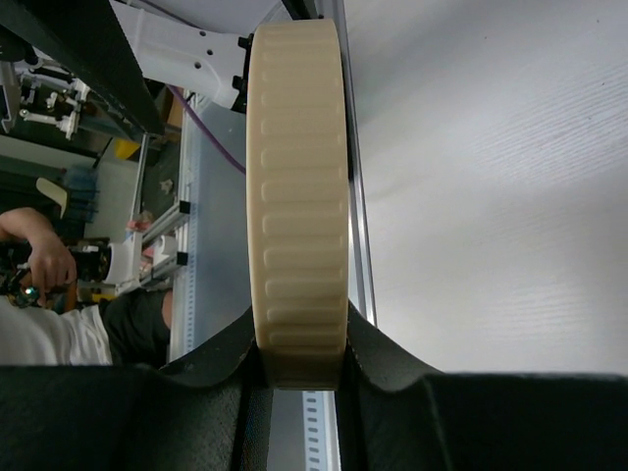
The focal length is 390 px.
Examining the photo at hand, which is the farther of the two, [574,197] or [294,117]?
[574,197]

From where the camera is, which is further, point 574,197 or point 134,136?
point 134,136

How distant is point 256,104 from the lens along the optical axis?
78 mm

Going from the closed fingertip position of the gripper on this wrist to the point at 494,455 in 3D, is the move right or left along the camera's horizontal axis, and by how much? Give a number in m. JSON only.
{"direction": "right", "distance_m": 0.018}

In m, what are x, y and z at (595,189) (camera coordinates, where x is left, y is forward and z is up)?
(-0.204, 0.275, 0.035)

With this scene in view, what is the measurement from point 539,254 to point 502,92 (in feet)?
0.49

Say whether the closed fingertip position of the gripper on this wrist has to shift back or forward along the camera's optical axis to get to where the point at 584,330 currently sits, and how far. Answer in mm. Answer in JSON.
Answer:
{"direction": "forward", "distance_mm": 119}

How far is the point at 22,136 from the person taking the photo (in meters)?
4.95

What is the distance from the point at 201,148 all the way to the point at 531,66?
27.71 inches

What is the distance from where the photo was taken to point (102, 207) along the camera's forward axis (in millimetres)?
5193

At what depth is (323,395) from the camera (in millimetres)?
461

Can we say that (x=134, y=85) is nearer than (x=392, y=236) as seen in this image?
Yes

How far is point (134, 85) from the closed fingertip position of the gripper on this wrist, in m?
0.11

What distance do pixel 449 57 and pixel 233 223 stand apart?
44.9 centimetres

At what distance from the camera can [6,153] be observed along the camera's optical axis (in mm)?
4942

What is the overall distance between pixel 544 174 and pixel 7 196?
626.7cm

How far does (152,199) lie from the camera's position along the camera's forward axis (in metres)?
3.68

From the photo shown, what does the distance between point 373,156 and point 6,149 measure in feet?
20.14

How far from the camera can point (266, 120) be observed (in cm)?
7.7

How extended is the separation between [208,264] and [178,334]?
7.46 inches

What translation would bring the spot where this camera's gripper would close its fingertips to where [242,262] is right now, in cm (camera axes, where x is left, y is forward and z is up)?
(11.6, 50.1, -2.0)

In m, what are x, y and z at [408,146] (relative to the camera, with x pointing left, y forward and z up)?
(-0.103, 0.417, 0.100)

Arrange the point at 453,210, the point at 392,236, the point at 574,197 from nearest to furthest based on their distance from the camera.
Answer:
1. the point at 574,197
2. the point at 453,210
3. the point at 392,236

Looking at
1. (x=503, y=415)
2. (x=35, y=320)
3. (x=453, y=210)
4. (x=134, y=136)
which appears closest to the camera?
(x=503, y=415)

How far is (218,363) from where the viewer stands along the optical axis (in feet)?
0.25

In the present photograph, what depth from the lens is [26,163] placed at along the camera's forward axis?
5051 mm

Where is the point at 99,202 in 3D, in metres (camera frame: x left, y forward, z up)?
(3.020, 5.380, 0.511)
